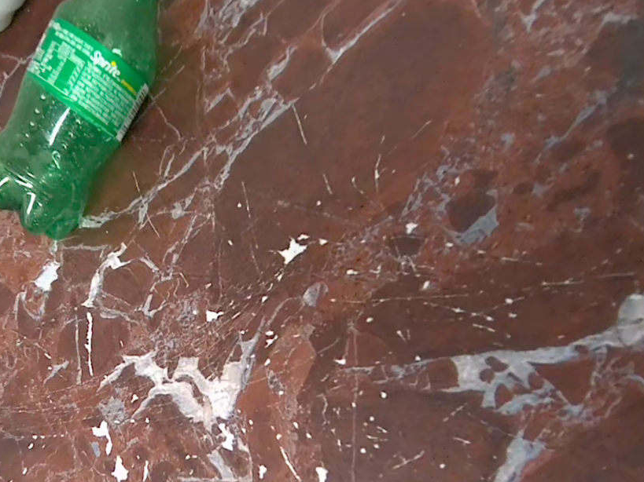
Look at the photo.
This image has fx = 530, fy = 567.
Distance of the spot at (x=633, y=60) from camera < 0.6 m? Reply YES or NO.

YES

Tell me the distance from the viewpoint to the spot at (x=507, y=88). (Unit: meters) Number only.

0.26

Say the depth of the spot at (x=630, y=204). (Unit: meters) Number only.

0.24

Check: the spot at (x=269, y=203) nearer than 0.6 m to camera? Reply YES or NO.

YES

What depth does the camera see the spot at (x=450, y=239) at, in meters? Number only.

0.25

Is the spot at (x=433, y=74) less than 0.15 m from the camera? Reply YES or NO.

NO

Let me know the depth of the spot at (x=260, y=301). (Unit: meters) Number only.

0.26

